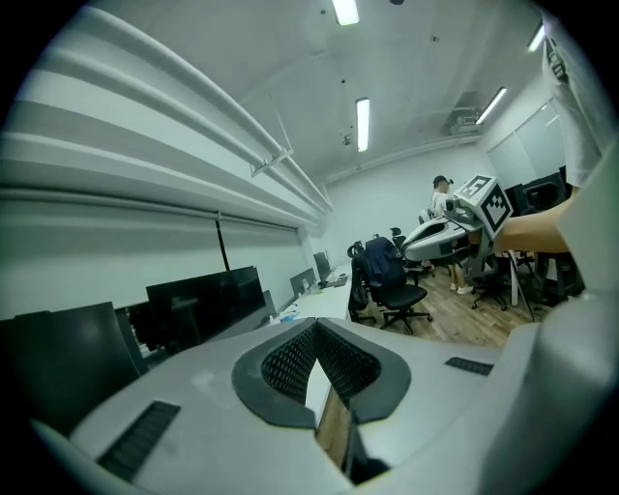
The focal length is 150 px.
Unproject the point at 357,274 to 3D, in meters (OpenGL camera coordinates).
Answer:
(0.587, -0.345, -1.799)

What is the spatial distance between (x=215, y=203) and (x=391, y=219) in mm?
3300

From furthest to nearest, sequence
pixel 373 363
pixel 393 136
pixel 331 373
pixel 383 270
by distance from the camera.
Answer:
1. pixel 393 136
2. pixel 383 270
3. pixel 331 373
4. pixel 373 363

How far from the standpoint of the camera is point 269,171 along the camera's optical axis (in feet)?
4.028

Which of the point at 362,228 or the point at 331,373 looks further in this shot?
the point at 362,228

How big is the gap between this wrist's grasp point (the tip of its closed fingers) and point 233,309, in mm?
707

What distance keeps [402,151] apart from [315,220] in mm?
2676

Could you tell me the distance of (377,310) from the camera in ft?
6.559

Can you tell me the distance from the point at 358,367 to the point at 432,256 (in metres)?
0.195

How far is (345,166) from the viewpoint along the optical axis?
3349 millimetres

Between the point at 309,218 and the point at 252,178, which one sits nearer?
the point at 252,178

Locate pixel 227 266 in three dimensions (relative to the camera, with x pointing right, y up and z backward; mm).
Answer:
(-714, -166, -1148)

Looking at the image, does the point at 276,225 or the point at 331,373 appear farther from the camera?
the point at 276,225

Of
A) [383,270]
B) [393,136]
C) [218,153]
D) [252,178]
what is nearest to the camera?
[218,153]

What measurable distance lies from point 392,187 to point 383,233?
3.740ft

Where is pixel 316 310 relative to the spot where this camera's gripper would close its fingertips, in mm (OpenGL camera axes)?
(34, -439, -961)

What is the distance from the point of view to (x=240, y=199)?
124.6 centimetres

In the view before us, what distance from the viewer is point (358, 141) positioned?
7.016 ft

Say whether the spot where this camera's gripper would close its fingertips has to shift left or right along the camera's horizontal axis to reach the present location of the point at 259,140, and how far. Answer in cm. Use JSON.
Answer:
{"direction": "left", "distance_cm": 36.0}

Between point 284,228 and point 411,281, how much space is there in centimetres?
258.6

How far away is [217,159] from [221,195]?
289 millimetres

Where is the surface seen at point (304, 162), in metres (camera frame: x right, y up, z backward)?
(-0.164, 1.953, -3.112)

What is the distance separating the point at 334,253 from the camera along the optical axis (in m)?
3.461

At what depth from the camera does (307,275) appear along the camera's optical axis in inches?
77.33

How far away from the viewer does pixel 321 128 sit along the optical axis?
88.33 inches

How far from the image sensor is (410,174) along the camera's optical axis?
290.4cm

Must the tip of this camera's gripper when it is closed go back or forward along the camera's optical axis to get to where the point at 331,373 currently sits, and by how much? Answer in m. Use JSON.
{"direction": "back", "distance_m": 0.026}
